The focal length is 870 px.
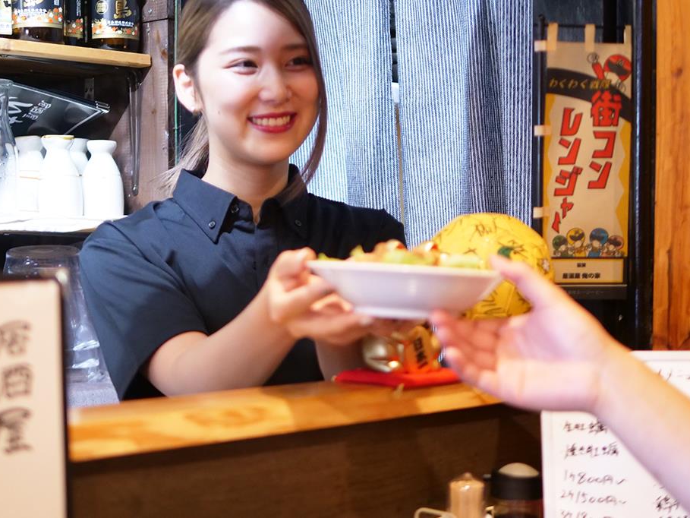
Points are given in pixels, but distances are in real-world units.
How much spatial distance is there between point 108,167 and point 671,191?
1.62m

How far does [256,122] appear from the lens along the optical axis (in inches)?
66.8

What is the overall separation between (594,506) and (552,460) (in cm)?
9

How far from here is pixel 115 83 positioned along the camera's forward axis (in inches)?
109

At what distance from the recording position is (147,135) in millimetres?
2703

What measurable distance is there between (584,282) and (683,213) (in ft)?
0.83

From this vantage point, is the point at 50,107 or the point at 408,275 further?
the point at 50,107

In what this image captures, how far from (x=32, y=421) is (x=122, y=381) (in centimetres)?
79

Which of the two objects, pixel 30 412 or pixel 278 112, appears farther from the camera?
pixel 278 112

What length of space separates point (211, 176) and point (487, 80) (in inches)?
39.6

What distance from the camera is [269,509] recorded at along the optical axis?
1106 millimetres

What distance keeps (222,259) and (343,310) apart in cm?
77

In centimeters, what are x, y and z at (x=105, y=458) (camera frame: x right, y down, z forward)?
(-27, 22, 98)

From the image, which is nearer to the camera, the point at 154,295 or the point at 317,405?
the point at 317,405

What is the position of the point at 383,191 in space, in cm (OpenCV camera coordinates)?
(11, -20, 258)

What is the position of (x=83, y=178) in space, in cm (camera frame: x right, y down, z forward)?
(-77, -24, 259)

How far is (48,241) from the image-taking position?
9.26 feet

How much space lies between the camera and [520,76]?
2.40 m

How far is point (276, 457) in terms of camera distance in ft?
3.64

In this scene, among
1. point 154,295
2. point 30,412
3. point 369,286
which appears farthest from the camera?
point 154,295

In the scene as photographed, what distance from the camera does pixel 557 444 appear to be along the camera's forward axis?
4.34 feet

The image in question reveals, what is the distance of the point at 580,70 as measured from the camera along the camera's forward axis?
6.00 feet

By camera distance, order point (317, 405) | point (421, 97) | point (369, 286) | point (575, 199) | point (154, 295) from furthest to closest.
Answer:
point (421, 97) > point (575, 199) > point (154, 295) > point (317, 405) > point (369, 286)
